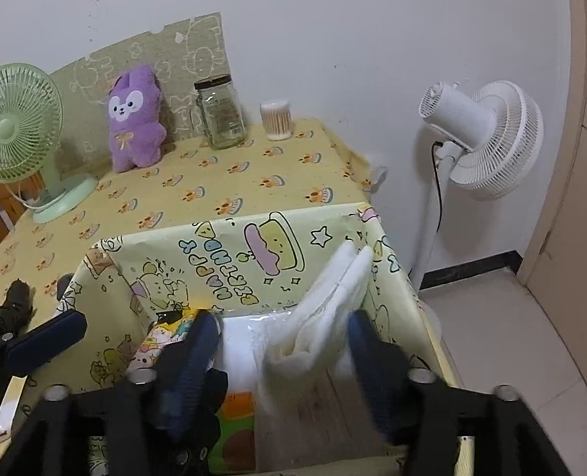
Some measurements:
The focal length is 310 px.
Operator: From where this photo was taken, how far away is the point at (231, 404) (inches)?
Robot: About 6.2 in.
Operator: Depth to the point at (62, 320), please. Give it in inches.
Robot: 4.7 in.
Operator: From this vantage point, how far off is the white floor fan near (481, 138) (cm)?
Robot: 52.2 cm, roughly.
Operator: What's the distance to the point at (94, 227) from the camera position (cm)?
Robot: It's 40.3 cm away.
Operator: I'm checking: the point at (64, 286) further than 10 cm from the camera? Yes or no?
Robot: Yes.
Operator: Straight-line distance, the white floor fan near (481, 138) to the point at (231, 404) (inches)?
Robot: Close to 25.2 in.
